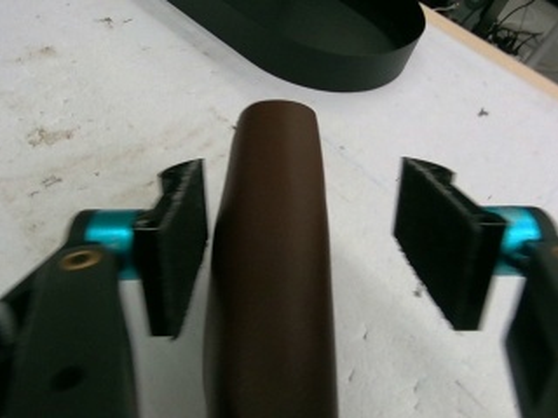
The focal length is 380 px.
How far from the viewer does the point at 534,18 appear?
188.9 cm

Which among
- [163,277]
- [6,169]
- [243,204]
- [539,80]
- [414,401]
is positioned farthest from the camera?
[539,80]

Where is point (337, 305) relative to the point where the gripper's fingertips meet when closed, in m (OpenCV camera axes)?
(0.020, 0.038, 0.060)

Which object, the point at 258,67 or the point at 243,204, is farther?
the point at 258,67

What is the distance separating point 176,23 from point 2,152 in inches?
6.09

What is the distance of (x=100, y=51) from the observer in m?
0.243

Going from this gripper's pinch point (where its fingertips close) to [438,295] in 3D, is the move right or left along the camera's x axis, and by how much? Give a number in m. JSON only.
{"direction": "right", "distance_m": 0.033}

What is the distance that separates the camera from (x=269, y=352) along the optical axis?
0.275ft

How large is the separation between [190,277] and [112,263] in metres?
0.030

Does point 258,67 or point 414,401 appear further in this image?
point 258,67

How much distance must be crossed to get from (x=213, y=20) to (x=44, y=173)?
0.160m

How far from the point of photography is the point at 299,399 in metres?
0.079

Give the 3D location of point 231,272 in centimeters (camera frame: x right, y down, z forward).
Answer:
(-1.2, 1.6, 9.7)

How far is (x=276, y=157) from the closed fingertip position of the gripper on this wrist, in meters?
0.026

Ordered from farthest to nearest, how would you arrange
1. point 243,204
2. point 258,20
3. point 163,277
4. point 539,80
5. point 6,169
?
1. point 539,80
2. point 258,20
3. point 6,169
4. point 243,204
5. point 163,277

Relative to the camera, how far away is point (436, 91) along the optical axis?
0.952 feet

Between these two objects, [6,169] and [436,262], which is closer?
[436,262]

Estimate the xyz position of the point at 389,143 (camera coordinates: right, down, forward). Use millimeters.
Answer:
(71, -42, 244)

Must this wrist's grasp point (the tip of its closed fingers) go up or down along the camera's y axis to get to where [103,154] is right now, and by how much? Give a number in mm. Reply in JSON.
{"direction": "up", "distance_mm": 35}

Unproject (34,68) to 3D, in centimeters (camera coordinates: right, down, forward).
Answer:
(-14.7, -8.4, 22.2)

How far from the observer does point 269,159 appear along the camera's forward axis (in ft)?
0.398

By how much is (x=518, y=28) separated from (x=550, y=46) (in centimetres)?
38.3

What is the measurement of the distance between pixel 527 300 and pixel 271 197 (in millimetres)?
65

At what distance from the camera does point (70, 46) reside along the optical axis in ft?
0.787

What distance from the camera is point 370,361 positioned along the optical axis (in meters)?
0.161

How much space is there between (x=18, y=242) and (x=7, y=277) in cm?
1.6

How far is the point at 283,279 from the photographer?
9.4 cm
